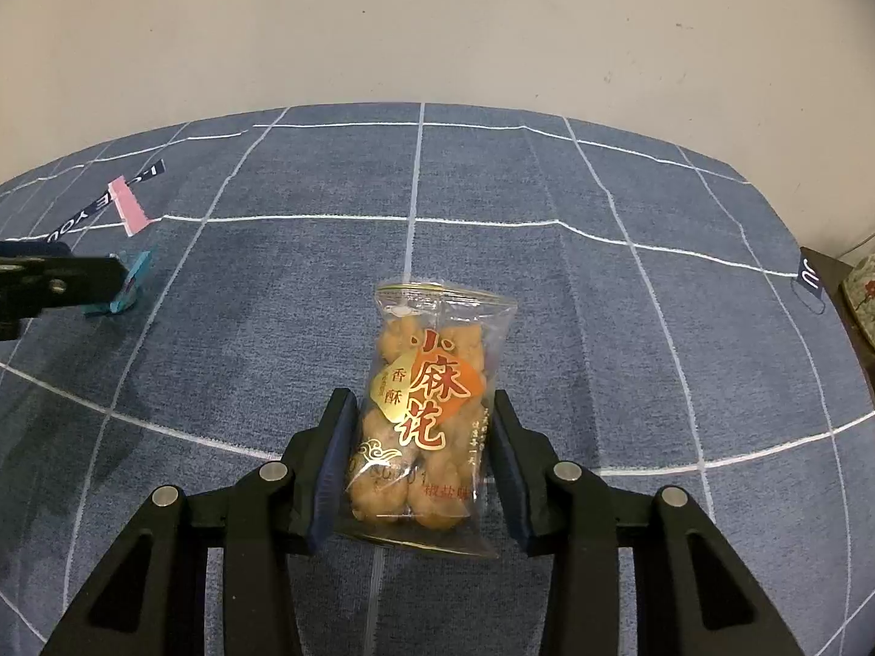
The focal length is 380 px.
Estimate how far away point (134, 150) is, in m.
0.276
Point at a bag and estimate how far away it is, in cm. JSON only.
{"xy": [415, 483], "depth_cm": 9.3}
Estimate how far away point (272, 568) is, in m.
0.049
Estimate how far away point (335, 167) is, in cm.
22.3
